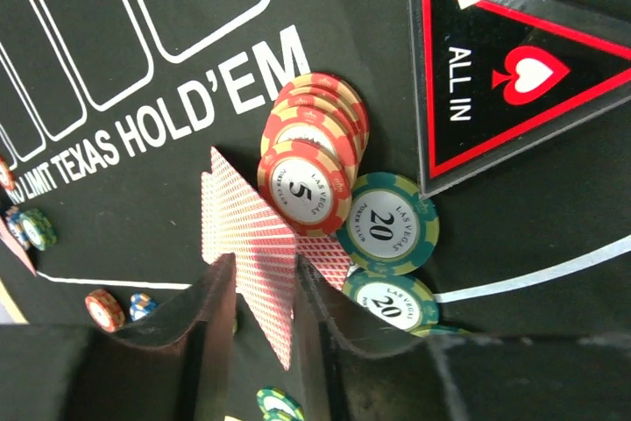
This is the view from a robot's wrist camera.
Does the TCP fall short of the red-backed card at (x=255, y=236) after 4 centimeters along its heading? no
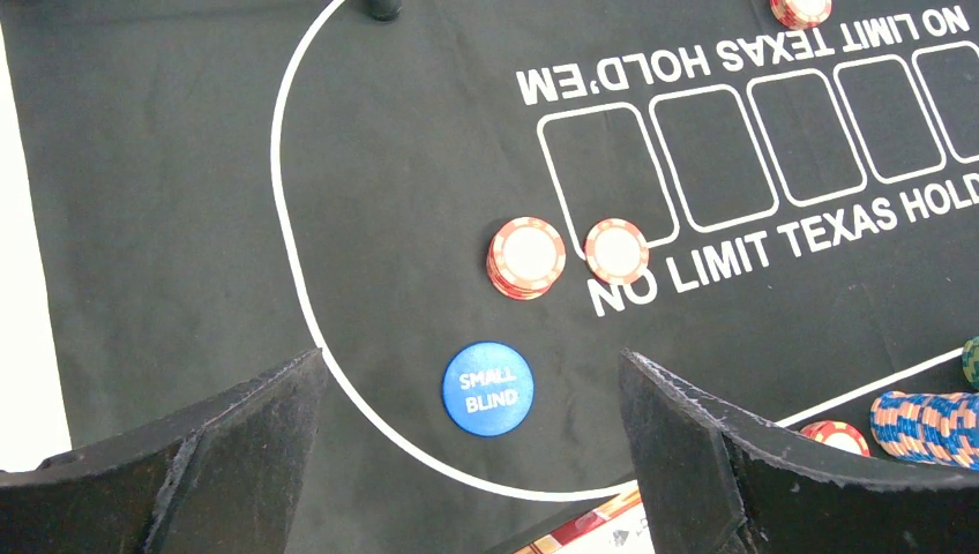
Does the TCP fall short of the blue disc after 4 centimeters along its heading? yes
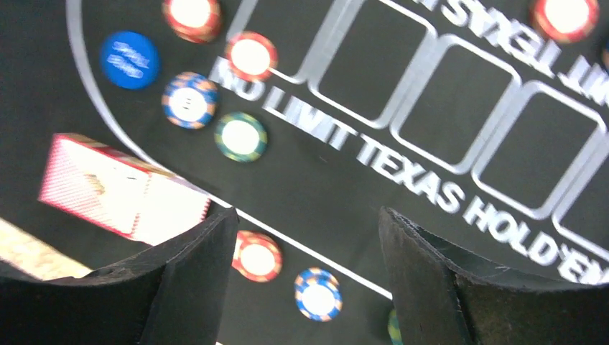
Does the TCP fall short of the blue chip at (x=130, y=54) after 9 centimeters along its heading? yes
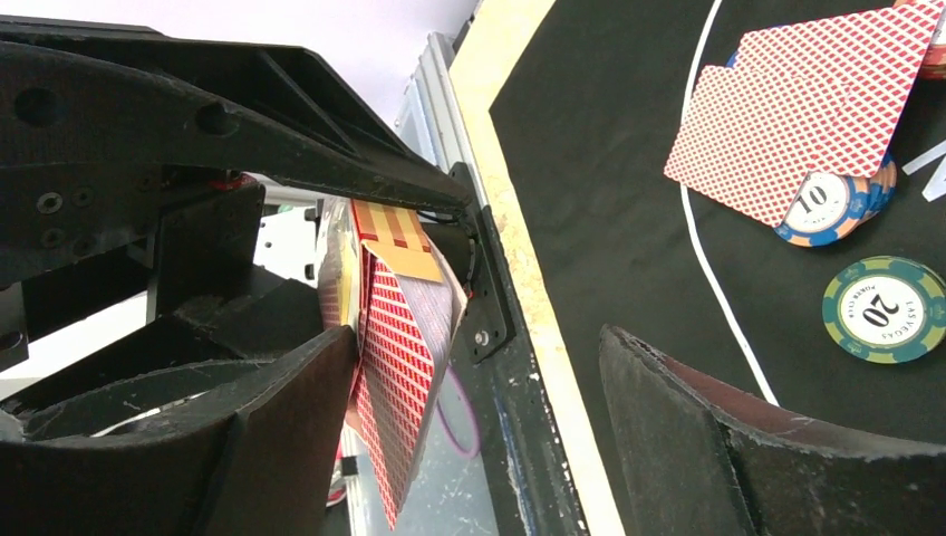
Does the TCP fall short of the red-backed card at (x=756, y=125) after 9 centimeters along its heading? yes
